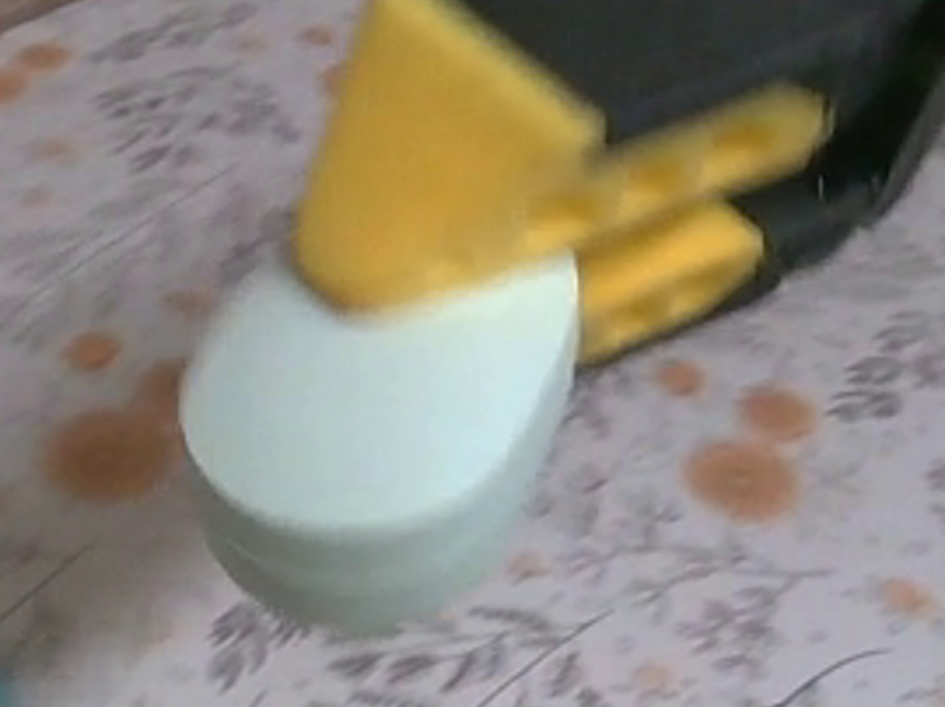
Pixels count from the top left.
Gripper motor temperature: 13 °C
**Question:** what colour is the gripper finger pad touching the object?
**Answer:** yellow

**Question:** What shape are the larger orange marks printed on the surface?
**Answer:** They're roughly round, like dots or simple flowers.

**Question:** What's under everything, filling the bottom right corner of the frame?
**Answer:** It's a light surface with a floral print.

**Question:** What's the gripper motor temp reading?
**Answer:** 13 °C

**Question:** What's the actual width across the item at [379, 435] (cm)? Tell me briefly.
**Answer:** Roughly 4.1 centimetres.

